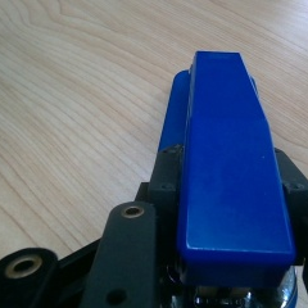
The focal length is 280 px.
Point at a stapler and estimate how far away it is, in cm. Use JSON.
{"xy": [223, 116], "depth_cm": 9.2}
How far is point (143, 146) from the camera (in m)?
0.145
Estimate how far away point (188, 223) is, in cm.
6.3
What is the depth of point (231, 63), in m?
0.128
